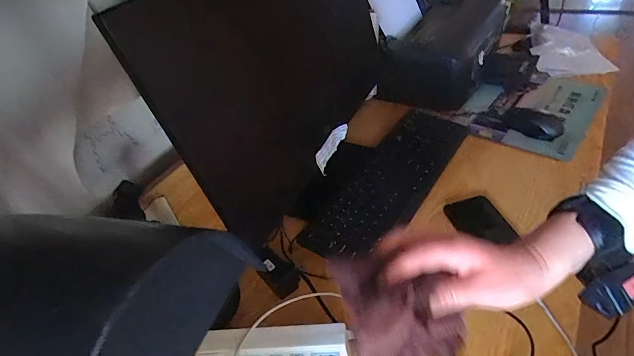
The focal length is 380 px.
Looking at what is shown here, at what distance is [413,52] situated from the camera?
89.4 cm

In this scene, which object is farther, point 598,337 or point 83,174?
point 598,337

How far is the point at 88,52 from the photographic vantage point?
0.448 m

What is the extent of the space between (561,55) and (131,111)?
0.981 m

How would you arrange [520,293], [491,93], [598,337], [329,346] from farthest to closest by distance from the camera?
[491,93], [598,337], [329,346], [520,293]

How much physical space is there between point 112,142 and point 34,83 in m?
0.123

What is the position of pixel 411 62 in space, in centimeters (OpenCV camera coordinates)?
(22.3, -27.3, 88.9)

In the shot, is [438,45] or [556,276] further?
[438,45]

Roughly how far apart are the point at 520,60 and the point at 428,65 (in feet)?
0.802

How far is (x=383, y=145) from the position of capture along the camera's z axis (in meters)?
0.740

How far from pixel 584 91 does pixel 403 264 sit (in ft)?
2.669

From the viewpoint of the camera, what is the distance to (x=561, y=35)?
99.7cm

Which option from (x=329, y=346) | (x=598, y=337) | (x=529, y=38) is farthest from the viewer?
(x=529, y=38)

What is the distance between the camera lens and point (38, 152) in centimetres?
46.9

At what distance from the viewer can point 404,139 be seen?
749mm

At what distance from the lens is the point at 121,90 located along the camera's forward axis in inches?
19.73

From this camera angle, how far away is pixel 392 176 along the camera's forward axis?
2.247ft

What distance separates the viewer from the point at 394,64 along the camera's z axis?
88.8cm

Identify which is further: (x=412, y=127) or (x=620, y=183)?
(x=412, y=127)

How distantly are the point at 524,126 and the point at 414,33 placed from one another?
347 millimetres

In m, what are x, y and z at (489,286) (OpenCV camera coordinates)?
(0.131, 0.083, 0.287)

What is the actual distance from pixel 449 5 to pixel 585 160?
1.771 ft

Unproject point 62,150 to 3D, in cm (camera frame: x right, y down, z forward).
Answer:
(-33.0, -3.6, 49.0)
